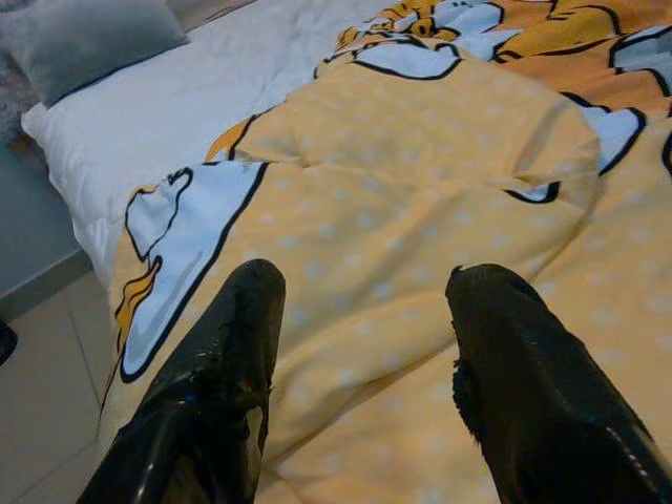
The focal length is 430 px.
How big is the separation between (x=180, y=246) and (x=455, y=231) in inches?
7.29

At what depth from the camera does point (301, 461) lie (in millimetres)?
213

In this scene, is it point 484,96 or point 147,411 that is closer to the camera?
point 147,411

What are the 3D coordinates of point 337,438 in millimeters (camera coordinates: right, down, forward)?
(1, 94, 213)

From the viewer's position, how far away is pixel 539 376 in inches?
2.45

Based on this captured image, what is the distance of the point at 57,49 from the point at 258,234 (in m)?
1.065

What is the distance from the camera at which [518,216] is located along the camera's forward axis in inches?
10.27

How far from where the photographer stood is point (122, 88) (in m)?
0.968

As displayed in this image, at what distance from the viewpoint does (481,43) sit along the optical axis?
49.6 centimetres

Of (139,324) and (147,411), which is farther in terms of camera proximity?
(139,324)

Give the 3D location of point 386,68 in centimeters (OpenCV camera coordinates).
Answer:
(4.6, -16.5, 38.6)

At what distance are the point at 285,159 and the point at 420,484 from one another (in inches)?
9.30

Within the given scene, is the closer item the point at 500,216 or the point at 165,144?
the point at 500,216

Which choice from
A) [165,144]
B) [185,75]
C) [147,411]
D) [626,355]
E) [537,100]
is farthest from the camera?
[185,75]

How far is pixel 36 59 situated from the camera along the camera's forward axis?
1008mm

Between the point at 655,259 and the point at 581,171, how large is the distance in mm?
73

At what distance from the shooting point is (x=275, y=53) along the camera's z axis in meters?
0.825

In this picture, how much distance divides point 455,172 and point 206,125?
18.69 inches

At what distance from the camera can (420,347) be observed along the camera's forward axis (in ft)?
0.748

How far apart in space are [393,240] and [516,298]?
0.605 feet

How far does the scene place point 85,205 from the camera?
2.170 feet

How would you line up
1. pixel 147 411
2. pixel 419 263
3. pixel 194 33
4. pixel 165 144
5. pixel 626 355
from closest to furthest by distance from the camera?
pixel 147 411
pixel 626 355
pixel 419 263
pixel 165 144
pixel 194 33

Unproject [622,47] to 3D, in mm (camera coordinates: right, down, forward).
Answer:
(273, -193, 406)
